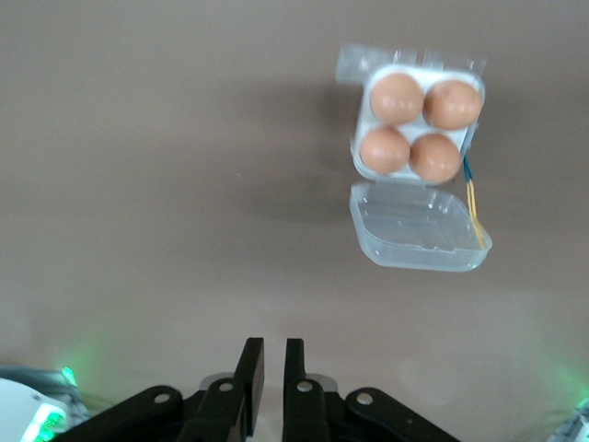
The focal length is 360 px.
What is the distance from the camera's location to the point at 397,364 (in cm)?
54.4

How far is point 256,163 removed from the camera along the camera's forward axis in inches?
14.33

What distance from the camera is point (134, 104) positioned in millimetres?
330

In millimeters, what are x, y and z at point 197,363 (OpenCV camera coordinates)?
(-152, 210, 540)

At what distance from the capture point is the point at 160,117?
337 millimetres

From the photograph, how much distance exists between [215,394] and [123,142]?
0.309 m

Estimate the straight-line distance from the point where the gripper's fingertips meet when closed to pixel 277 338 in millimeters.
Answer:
360

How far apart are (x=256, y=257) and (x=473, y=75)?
0.959 feet

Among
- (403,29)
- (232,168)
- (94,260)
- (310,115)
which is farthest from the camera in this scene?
(94,260)

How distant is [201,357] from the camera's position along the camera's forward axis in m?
0.533

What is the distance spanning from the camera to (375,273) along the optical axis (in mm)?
445

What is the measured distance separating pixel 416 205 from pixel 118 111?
0.996ft

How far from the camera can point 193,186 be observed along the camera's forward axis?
377 millimetres

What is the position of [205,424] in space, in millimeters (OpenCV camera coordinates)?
(-24, 52, 91)

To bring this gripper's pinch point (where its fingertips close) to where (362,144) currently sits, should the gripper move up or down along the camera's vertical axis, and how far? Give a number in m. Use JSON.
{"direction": "up", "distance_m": 0.136}

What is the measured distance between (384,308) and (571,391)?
1.300 ft

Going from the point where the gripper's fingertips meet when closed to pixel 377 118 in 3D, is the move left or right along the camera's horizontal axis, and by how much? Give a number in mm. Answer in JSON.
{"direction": "right", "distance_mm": 80}

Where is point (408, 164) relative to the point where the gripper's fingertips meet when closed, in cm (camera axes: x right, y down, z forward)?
(11.5, -11.9, 17.1)

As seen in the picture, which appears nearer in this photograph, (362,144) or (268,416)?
(362,144)

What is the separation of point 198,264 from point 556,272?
448 mm

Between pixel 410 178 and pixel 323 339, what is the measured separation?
277 millimetres

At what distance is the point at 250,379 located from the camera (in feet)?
0.418

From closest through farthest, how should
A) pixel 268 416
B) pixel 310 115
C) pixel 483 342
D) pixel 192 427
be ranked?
pixel 192 427 → pixel 310 115 → pixel 483 342 → pixel 268 416

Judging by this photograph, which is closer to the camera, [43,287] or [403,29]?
[403,29]

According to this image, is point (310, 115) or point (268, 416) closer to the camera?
point (310, 115)

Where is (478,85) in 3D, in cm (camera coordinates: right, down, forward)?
(16.2, -12.5, 31.7)

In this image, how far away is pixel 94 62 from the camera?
12.21 inches
